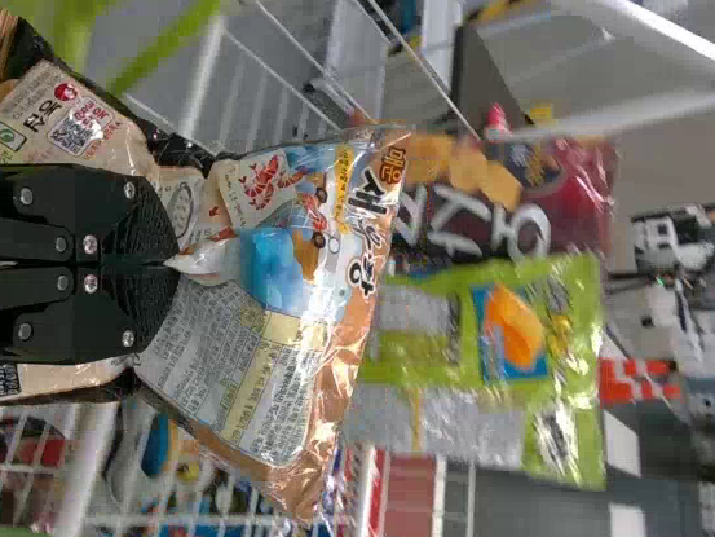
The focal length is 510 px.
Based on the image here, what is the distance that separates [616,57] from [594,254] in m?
1.54

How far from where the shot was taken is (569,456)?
0.37m

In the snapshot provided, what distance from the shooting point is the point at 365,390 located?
36.8 centimetres

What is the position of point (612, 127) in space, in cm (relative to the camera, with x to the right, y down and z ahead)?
(21.8, -12.1, 43.5)

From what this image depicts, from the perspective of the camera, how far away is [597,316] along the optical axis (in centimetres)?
37.6

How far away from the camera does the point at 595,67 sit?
5.464 feet

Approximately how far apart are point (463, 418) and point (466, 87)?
1094 mm

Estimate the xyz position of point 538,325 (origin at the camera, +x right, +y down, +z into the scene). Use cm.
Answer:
(12.9, 4.1, 36.7)

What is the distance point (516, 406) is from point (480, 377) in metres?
0.03

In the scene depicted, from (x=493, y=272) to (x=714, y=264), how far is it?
6.351ft

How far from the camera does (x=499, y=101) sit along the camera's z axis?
1.44 meters

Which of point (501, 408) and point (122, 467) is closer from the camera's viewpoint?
point (501, 408)

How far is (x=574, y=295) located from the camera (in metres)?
0.38

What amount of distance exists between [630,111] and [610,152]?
35mm

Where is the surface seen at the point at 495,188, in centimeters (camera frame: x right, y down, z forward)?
(11.0, -6.4, 40.8)

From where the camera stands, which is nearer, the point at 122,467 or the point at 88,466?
the point at 88,466

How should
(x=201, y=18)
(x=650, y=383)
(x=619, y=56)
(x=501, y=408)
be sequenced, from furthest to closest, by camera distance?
(x=650, y=383), (x=619, y=56), (x=501, y=408), (x=201, y=18)

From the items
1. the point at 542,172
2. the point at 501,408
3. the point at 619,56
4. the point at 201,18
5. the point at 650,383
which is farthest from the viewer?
the point at 650,383

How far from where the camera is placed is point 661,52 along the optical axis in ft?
1.19

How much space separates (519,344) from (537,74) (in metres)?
1.64

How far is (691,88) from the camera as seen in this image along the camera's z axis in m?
0.40

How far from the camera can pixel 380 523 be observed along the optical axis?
0.43 metres

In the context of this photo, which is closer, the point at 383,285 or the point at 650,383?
the point at 383,285
